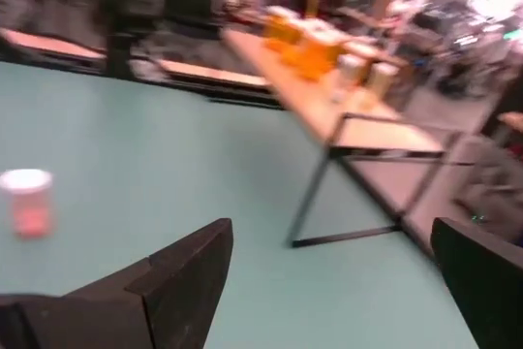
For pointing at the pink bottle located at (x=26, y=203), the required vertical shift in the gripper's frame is down.
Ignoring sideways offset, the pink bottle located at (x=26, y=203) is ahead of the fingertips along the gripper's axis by 0.135 m.
